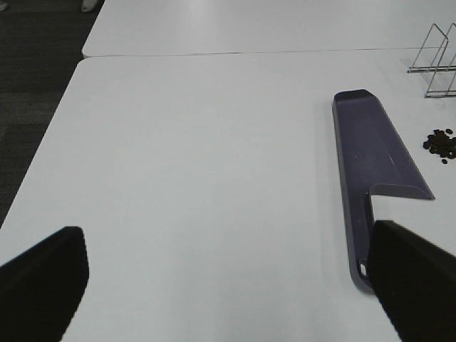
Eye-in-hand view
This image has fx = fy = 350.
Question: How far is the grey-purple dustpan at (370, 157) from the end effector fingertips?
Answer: 43 centimeters.

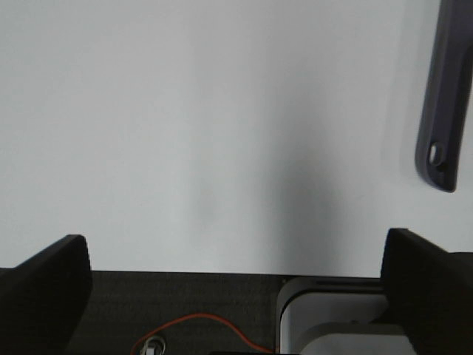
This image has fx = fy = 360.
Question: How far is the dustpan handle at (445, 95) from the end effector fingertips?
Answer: 30 centimeters.

